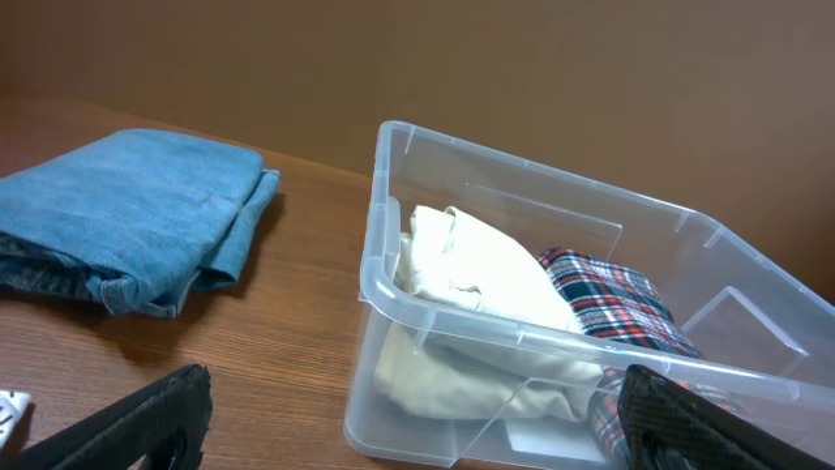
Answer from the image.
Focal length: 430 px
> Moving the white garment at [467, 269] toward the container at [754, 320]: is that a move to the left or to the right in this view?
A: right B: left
A
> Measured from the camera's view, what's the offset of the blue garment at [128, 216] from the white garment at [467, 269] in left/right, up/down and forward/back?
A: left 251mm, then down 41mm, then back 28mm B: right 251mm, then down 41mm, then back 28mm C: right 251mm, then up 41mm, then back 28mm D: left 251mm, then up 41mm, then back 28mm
D
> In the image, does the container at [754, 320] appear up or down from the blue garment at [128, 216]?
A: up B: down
B
